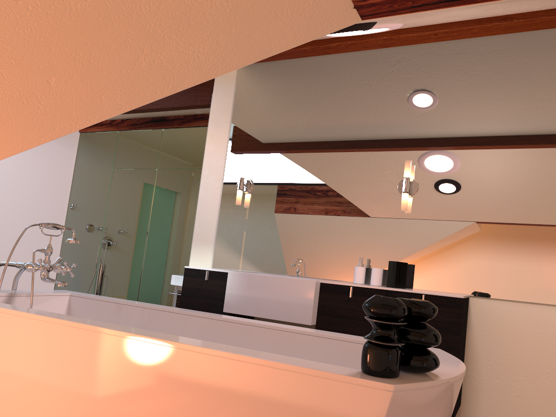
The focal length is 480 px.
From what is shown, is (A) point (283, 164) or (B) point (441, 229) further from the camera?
(A) point (283, 164)

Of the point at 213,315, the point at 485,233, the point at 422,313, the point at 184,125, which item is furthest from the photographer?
the point at 184,125

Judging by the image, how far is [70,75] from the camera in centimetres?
105

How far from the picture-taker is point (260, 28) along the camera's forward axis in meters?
1.13

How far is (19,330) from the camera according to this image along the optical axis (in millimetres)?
1763

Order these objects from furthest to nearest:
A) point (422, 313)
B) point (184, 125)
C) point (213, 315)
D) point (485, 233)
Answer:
point (184, 125) → point (485, 233) → point (213, 315) → point (422, 313)

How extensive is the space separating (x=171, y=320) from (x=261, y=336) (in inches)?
19.7

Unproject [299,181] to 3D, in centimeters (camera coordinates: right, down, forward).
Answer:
(16, -34, 352)

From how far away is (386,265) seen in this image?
3.15 meters

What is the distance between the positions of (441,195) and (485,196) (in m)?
0.26

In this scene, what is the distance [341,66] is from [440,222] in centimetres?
137

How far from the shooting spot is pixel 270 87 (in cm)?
378

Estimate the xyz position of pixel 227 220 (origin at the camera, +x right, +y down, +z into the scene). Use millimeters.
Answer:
(-395, -59, 3743)

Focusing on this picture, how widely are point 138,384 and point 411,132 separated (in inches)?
96.3

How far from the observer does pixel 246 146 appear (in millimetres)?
3773

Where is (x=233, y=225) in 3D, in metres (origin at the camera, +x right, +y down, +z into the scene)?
(-0.35, -0.02, 3.71)

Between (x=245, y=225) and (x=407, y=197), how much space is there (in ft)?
4.05

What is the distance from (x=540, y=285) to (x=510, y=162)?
0.75 metres

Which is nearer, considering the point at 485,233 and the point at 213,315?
the point at 213,315

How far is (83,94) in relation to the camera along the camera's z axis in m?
1.11

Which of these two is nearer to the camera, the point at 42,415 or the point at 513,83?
the point at 42,415

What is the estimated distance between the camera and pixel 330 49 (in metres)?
2.48

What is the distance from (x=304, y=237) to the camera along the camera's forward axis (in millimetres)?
3435
